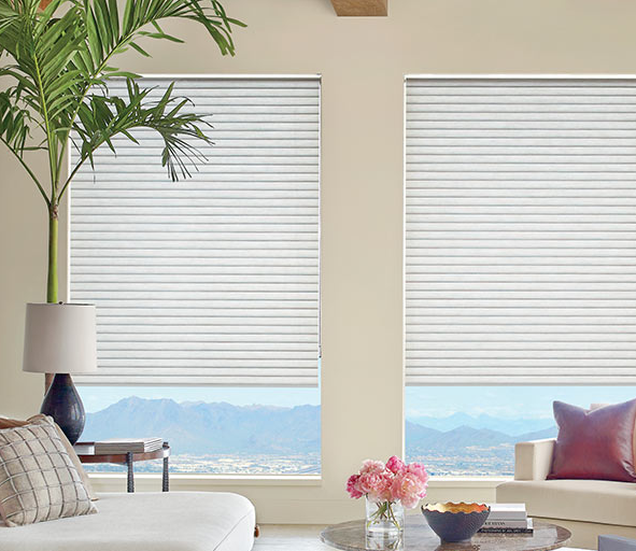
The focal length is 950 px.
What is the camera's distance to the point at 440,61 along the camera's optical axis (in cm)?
569

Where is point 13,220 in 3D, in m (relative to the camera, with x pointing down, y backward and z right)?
(-0.33, -5.79, -1.83)

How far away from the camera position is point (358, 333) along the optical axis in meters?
5.61

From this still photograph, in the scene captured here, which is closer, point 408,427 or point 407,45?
point 407,45

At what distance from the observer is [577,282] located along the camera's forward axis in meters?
5.65

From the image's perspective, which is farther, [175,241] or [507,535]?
[175,241]

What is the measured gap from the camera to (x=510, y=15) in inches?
223

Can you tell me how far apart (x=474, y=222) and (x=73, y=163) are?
8.15 ft

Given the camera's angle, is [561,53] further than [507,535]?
Yes

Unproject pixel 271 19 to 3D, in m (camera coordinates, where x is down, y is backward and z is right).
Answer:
(-1.52, -5.75, -0.27)

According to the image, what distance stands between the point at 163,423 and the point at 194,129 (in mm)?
7711

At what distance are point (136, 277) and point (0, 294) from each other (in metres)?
0.81

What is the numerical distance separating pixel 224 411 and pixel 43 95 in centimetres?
802

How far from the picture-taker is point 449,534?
3.34 meters

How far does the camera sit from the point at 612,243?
5647 millimetres

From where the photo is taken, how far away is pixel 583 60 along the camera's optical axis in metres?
5.63

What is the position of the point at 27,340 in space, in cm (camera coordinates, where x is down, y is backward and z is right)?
(31, -453, -137)

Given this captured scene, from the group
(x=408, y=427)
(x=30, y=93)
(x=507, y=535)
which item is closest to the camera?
(x=507, y=535)

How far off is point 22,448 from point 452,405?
30.4 ft

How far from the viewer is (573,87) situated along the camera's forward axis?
18.8 feet

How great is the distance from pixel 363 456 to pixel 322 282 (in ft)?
3.48

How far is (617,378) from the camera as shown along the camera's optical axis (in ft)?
18.1

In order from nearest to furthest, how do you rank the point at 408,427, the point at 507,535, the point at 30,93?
1. the point at 507,535
2. the point at 30,93
3. the point at 408,427
